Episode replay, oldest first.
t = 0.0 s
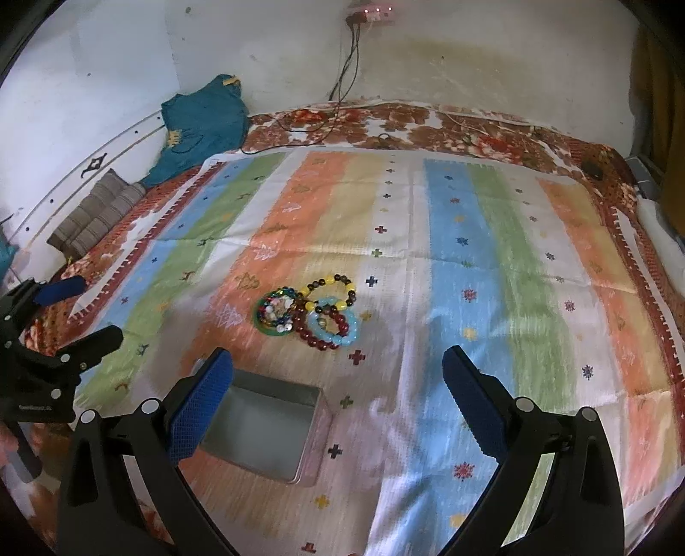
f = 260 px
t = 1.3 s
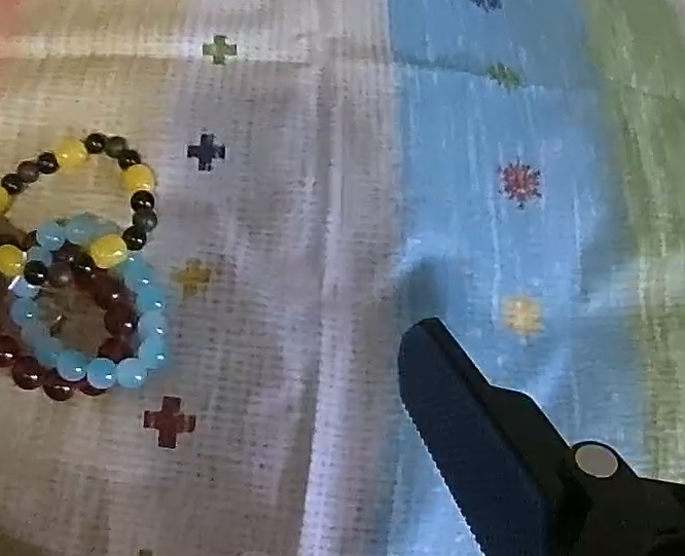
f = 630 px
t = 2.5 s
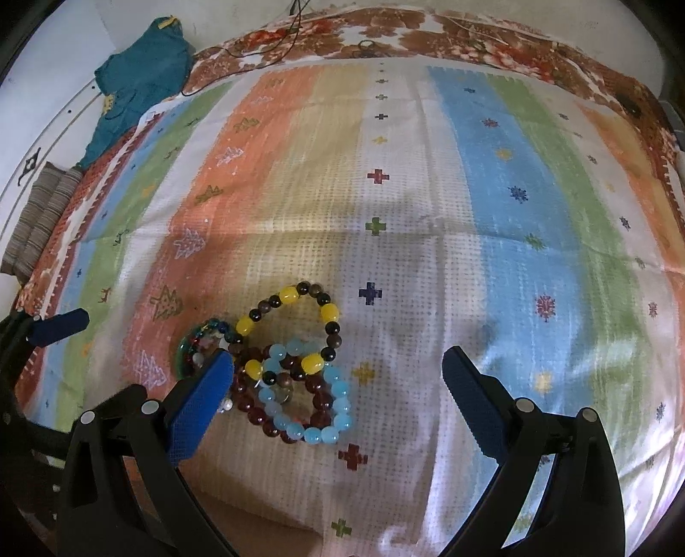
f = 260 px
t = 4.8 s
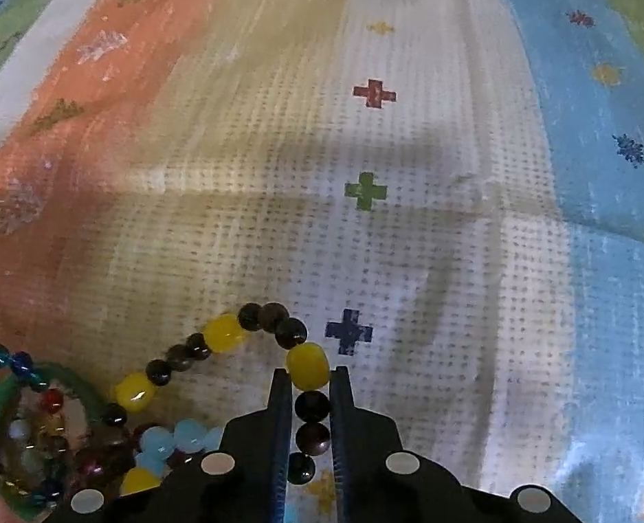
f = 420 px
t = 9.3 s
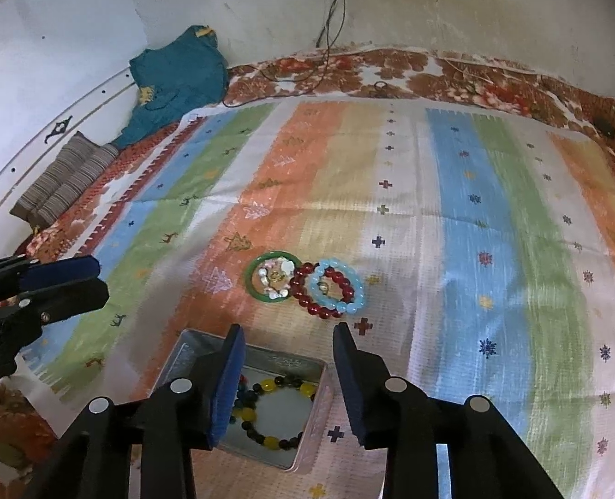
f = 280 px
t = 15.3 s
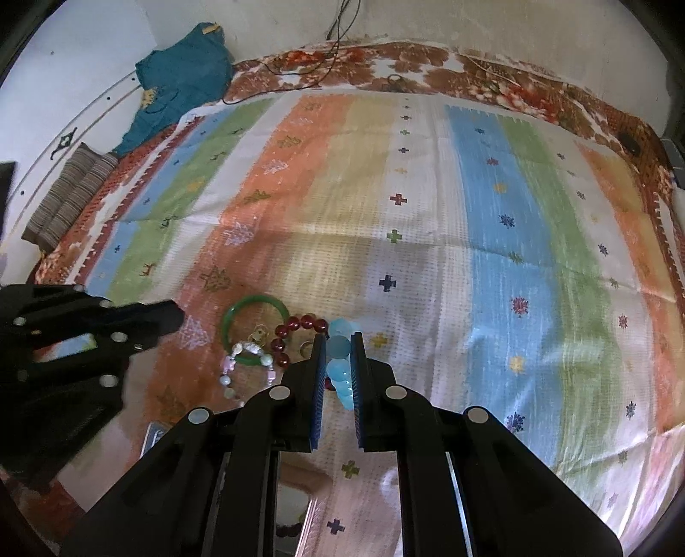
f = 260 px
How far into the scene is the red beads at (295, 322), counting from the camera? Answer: 236mm from the camera.
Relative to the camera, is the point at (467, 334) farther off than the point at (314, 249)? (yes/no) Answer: no
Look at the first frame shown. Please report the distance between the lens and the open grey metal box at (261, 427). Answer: Maybe 248mm.
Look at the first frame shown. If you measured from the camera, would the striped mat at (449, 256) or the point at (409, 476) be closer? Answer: The point at (409, 476), by the look of it.
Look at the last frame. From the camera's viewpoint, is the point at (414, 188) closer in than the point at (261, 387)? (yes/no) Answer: no
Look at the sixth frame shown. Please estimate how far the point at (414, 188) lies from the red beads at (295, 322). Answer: Best guess: 219mm.
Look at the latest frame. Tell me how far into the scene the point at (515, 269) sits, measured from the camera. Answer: About 242mm from the camera.
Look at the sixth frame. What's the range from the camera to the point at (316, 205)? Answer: 315mm.
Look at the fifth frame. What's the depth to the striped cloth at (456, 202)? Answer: About 372mm from the camera.
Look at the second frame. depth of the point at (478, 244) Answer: Around 267mm.
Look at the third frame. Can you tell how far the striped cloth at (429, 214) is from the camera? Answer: The camera is 206mm from the striped cloth at (429, 214).
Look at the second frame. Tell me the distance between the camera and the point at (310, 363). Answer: 240mm, roughly.
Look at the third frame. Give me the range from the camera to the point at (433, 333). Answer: The point at (433, 333) sits about 169mm away.
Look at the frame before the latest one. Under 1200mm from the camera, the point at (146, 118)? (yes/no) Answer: yes
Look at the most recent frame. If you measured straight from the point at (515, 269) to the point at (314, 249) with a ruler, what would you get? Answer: ~222mm
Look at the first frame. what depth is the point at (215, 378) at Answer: Maybe 91mm.
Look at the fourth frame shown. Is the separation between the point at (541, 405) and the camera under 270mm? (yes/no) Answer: yes
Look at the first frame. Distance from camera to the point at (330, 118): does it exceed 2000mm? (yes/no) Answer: no
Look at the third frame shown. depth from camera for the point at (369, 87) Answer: I'd estimate 319mm.
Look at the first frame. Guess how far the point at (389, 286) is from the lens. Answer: Depth: 362mm.
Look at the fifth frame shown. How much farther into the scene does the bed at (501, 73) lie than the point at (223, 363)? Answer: Around 510mm, I think.
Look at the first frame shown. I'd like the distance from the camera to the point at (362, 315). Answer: That's 338mm.
